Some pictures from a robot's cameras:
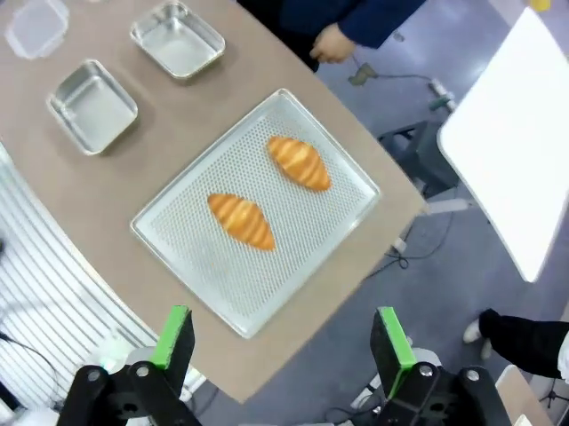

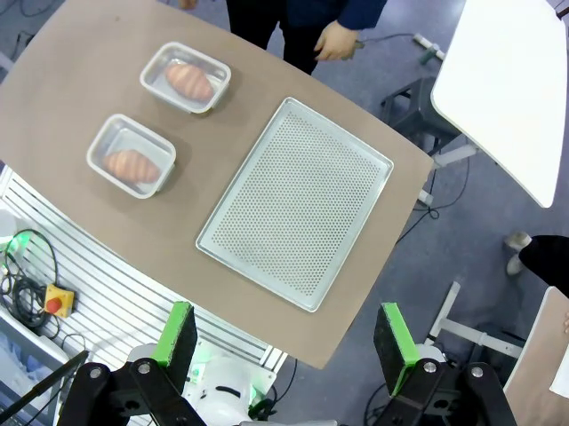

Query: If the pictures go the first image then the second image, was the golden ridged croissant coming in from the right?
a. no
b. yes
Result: b. yes
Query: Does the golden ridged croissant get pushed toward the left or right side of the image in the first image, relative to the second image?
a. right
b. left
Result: a. right
